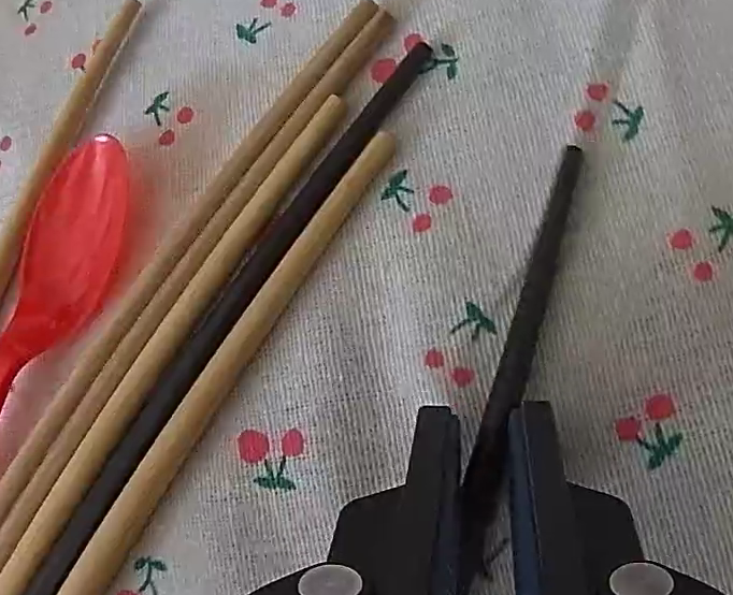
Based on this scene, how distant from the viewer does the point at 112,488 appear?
14.9 cm

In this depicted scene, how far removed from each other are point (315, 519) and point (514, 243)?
0.197 feet

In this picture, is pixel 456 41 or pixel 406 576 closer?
pixel 406 576

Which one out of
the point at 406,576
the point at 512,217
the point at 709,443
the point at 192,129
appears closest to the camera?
the point at 406,576

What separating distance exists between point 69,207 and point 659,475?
128mm

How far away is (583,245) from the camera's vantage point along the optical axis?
0.133 meters

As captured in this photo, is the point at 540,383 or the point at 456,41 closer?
the point at 540,383

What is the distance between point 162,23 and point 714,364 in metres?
0.140

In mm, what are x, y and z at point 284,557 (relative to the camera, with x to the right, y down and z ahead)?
(-16, 47, 137)

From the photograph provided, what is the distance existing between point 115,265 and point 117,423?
3.4cm

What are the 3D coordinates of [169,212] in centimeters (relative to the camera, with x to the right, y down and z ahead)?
(-4.1, -1.7, 16.2)

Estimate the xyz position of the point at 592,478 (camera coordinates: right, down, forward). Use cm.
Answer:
(3.6, 3.0, 12.3)

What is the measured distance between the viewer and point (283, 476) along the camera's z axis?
14.1 centimetres

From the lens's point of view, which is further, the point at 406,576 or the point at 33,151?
the point at 33,151

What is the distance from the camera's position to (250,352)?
147 millimetres

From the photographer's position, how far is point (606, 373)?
4.98 inches

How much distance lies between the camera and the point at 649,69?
136 mm

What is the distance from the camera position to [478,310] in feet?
0.447

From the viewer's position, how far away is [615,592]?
79 millimetres

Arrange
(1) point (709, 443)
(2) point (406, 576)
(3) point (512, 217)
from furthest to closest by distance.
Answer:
(3) point (512, 217) > (1) point (709, 443) > (2) point (406, 576)

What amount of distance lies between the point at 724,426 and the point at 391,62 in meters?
0.093

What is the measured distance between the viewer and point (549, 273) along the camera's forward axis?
133mm

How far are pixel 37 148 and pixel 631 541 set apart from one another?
0.512ft
